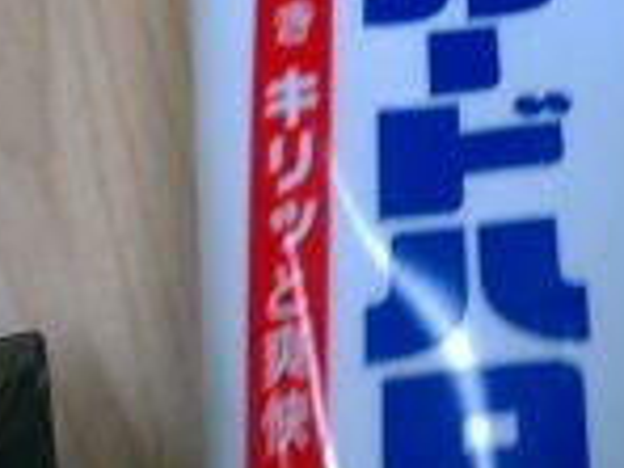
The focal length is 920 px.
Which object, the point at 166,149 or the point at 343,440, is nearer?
the point at 343,440

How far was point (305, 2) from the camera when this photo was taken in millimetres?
87

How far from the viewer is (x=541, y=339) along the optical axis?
0.08 meters

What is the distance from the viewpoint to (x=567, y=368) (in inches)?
3.17

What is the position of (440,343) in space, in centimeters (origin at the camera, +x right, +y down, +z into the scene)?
(1.1, 1.0, 8.0)

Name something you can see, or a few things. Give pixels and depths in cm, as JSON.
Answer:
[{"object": "tube", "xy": [449, 297], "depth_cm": 8.1}]

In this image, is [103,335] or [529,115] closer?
[529,115]

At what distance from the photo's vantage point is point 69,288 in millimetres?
108

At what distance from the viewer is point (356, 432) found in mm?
78

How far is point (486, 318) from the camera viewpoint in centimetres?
8.0

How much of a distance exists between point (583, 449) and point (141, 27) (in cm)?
7.2

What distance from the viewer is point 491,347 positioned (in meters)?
0.08

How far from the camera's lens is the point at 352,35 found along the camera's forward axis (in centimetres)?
8.6

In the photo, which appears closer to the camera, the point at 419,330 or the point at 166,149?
the point at 419,330

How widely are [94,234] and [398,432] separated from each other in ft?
0.16

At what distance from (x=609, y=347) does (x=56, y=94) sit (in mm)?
71

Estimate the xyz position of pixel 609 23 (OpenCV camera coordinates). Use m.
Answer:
(0.027, -0.019, 0.088)

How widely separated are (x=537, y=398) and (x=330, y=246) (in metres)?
0.02
